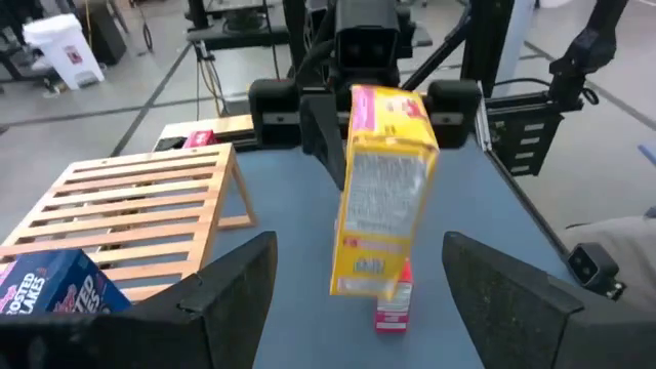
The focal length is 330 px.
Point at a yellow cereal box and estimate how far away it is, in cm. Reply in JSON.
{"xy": [393, 150], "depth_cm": 15.5}
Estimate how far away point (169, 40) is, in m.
4.21
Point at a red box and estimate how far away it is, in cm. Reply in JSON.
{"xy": [201, 137], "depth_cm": 61.5}
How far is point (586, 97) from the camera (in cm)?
76.4
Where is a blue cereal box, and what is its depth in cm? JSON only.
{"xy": [53, 281], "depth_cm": 18.9}
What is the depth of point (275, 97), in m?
0.27
